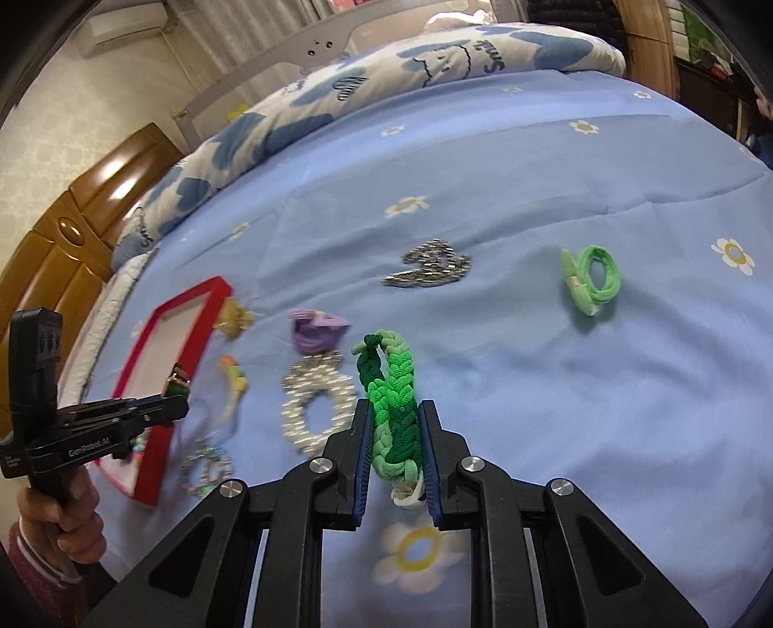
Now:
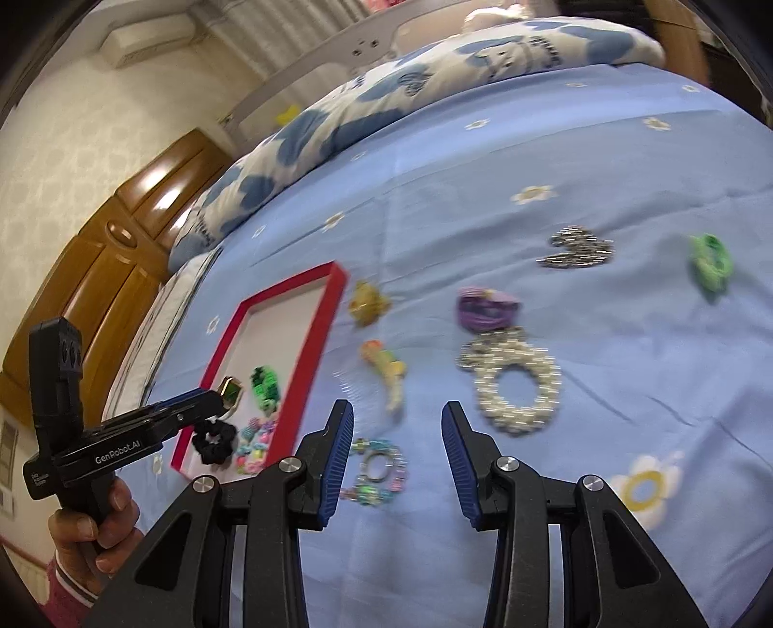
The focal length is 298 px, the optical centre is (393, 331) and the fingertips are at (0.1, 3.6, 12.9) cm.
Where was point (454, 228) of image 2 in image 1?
[319, 244]
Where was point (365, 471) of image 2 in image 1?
[207, 473]
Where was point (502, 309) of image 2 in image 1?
[328, 332]
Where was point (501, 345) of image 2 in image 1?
[313, 369]
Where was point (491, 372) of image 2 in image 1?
[299, 396]
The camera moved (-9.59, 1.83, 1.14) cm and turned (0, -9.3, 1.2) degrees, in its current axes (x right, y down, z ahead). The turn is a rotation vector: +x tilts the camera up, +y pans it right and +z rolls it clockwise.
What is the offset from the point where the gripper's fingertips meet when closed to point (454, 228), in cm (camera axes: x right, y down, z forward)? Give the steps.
Same point in image 1: (319, 244)
Lens distortion: too large to triangulate
Depth by eye ~ 30.7 cm
Right of the camera ~ 6.7 cm
Down from the camera ~ -11.3 cm
Offset = (right, down, depth) - fingertips = (6.7, -11.3, 30.7) - (0.1, 3.6, 12.9) = (6.6, -14.9, 17.8) cm
Is that point where the fingertips would close? no
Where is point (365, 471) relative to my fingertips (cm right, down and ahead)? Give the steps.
Same point in image 1: (207, 473)
Lens distortion: too large to triangulate
Depth by eye ~ 19.7 cm
Right of the camera ~ -2.0 cm
Down from the camera ~ 10.0 cm
Offset = (right, down, depth) - fingertips = (-2.0, 10.0, 19.7) - (0.1, 3.6, 12.9) = (-2.1, 6.4, 6.8) cm
Is that point where the fingertips would close? no
